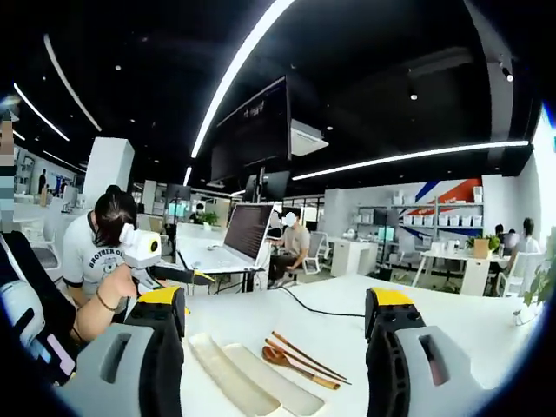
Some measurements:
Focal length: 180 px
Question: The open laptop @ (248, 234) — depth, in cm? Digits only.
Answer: 75.9

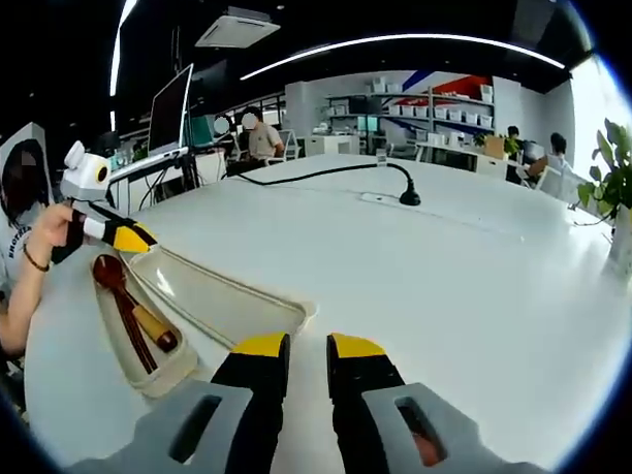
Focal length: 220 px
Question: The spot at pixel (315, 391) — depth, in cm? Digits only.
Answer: 9.7

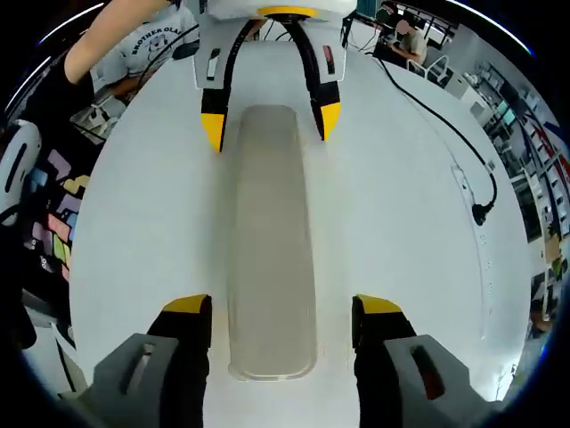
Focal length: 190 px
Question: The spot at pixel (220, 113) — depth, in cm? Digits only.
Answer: 13.4

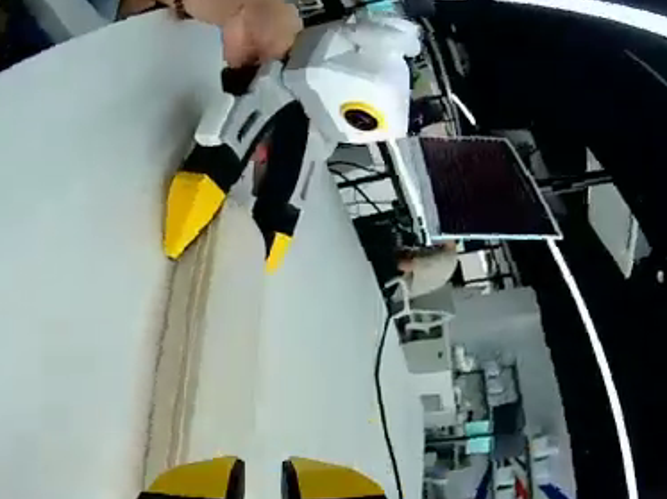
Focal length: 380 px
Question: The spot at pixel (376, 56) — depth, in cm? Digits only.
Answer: 20.7

